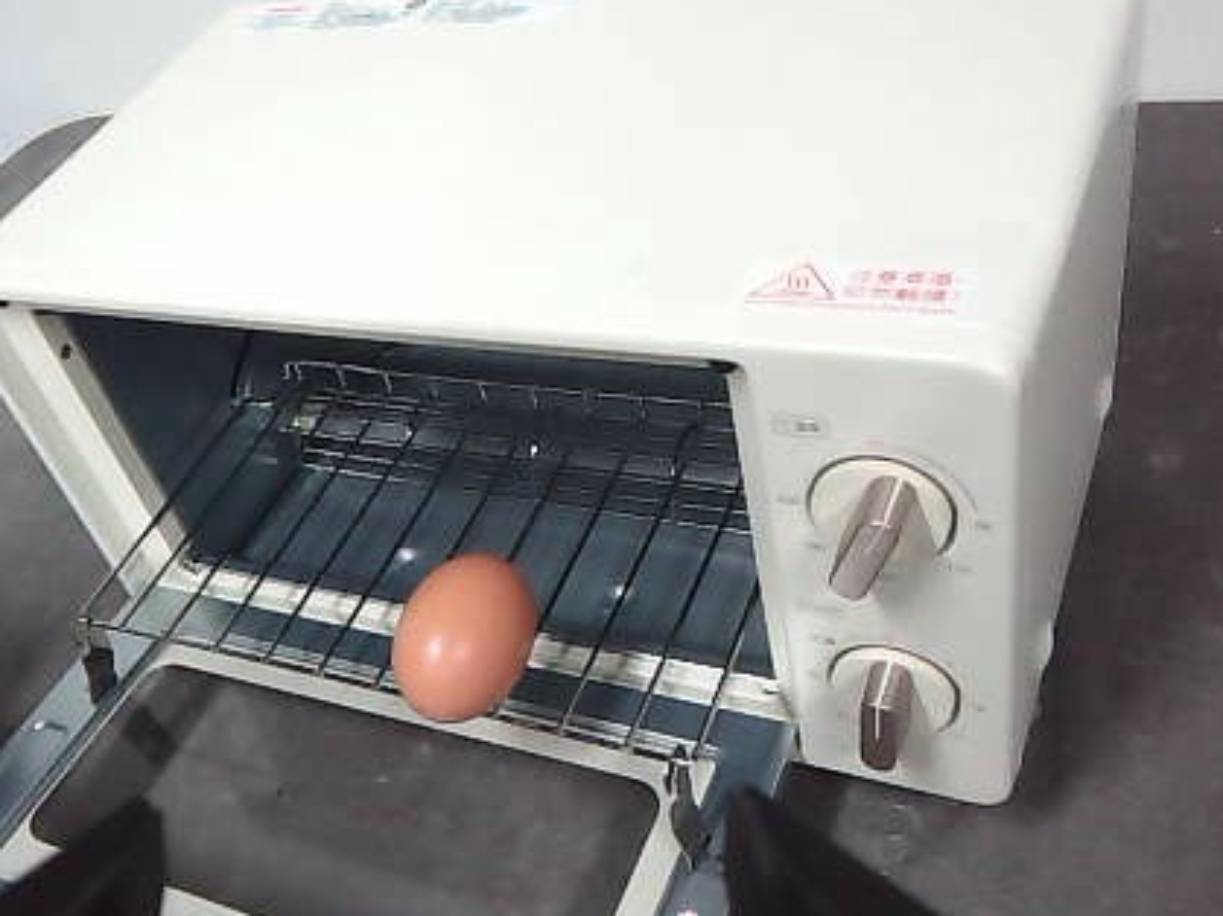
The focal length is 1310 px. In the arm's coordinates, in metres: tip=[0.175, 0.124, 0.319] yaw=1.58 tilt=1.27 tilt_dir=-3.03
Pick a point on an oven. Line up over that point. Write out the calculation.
Oven: pixel (652, 150)
Going straight down, the gripper lands: below the picture
Offset right in the picture ≈ 0.041 m
Offset up in the picture ≈ 0.301 m
Picture right, in the arm's axes = (cos(yaw), sin(yaw)) = (cos(1.58), sin(1.58)) = (-0.009, 1.000)
Picture up, in the arm's axes = (-sin(yaw), cos(yaw)) = (-1.000, -0.009)
Move = offset right × picture right + offset up × picture up = 0.041 × (-0.009, 1.000) + 0.301 × (-1.000, -0.009) = (-0.301, 0.038) m
Goal = tip + move = (0.175, 0.124) + (-0.301, 0.038) = (-0.126, 0.162) m
Length of the move = √((-0.301)² + 0.038²) = 0.303 m
Lined up already (within 0.02 m)? 0.303 ≥ 0.02, so no
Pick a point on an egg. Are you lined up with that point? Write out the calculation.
Egg: pixel (468, 634)
Going straight down, the gripper lands: below the picture
Offset right in the picture ≈ -0.051 m
Offset up in the picture ≈ 0.225 m
Picture right, in the arm's axes = (cos(yaw), sin(yaw)) = (cos(1.58), sin(1.58)) = (-0.009, 1.000)
Picture up, in the arm's axes = (-sin(yaw), cos(yaw)) = (-1.000, -0.009)
Move = offset right × picture right + offset up × picture up = -0.051 × (-0.009, 1.000) + 0.225 × (-1.000, -0.009) = (-0.225, -0.053) m
Goal = tip + move = (0.175, 0.124) + (-0.225, -0.053) = (-0.050, 0.071) m
Length of the move = √((-0.225)² + (-0.053)²) = 0.231 m
Lined up (within 0.02 m)? 0.231 ≥ 0.02, so no
